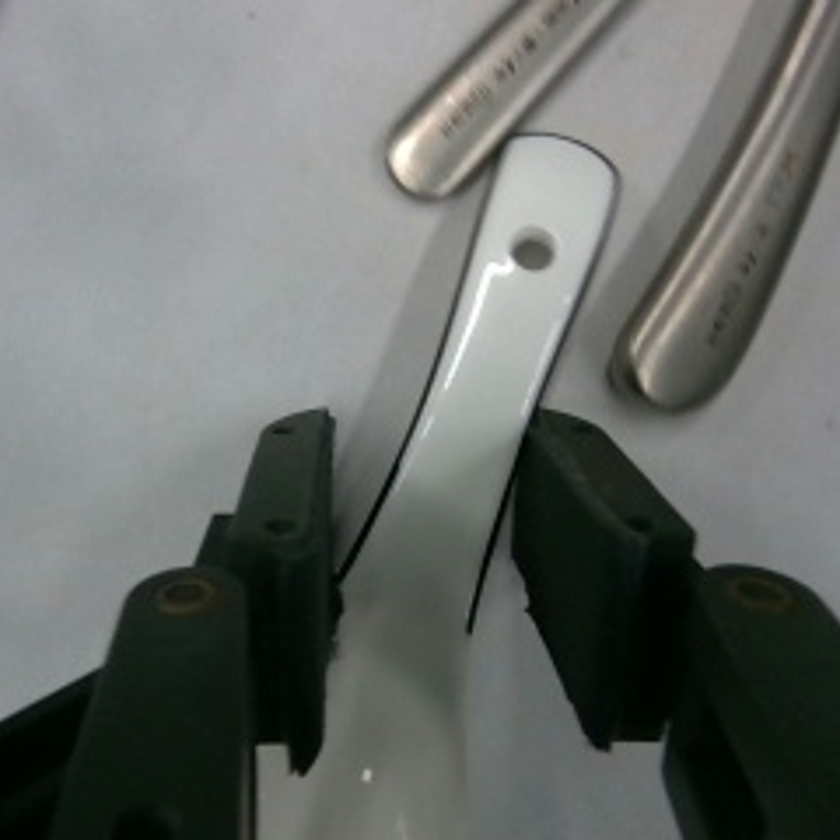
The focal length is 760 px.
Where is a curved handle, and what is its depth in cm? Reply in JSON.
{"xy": [691, 327], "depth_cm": 10.9}
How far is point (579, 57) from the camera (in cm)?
11.1
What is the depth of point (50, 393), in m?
0.111
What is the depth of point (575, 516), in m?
0.079
